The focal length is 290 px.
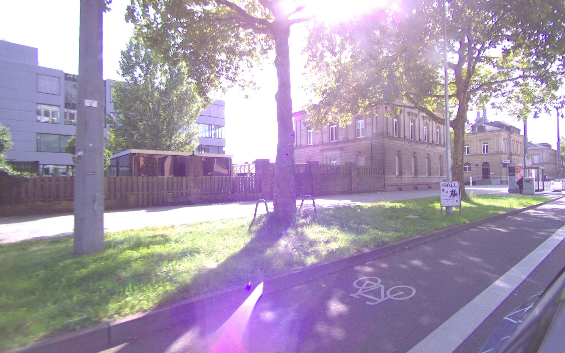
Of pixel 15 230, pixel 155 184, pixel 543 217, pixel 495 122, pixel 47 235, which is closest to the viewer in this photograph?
pixel 47 235

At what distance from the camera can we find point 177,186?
15130 mm

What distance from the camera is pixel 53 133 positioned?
39235 millimetres

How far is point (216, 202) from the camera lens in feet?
53.1

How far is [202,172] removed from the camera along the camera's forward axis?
1734 centimetres

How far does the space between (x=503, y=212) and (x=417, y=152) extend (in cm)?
2233

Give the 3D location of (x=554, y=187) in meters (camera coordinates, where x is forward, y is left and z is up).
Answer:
(30.68, -28.96, -1.48)

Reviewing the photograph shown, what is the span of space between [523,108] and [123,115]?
105 feet

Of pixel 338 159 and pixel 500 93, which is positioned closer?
pixel 500 93

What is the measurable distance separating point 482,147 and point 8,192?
230ft

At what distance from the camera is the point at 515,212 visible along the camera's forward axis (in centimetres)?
1184

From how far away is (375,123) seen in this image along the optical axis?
2885cm

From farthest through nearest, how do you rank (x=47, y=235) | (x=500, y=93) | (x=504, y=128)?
(x=504, y=128) > (x=500, y=93) > (x=47, y=235)

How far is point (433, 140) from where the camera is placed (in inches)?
1382

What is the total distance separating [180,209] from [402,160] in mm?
24330

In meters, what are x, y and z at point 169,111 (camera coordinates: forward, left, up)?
(24.77, 9.26, 5.06)

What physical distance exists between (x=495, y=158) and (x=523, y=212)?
5554 cm

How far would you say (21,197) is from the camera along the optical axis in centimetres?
1127

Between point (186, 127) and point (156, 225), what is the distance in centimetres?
1976

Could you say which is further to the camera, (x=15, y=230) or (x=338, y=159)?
(x=338, y=159)

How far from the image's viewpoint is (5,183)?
1093 centimetres

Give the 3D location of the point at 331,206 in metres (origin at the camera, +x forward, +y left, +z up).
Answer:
(13.89, -2.49, -1.53)

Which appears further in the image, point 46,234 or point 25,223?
point 25,223
